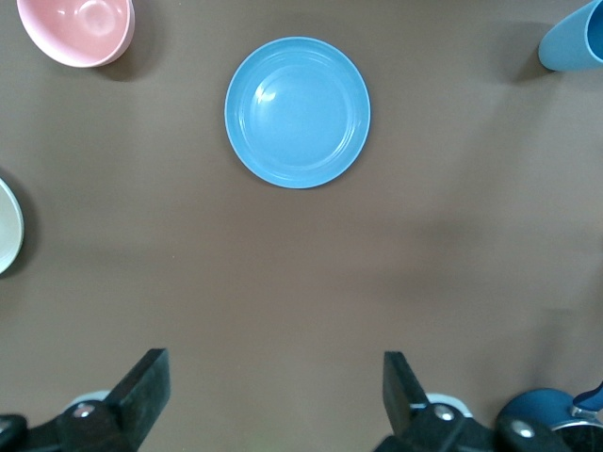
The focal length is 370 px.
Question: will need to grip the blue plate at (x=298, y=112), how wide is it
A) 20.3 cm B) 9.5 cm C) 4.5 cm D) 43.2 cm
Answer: A

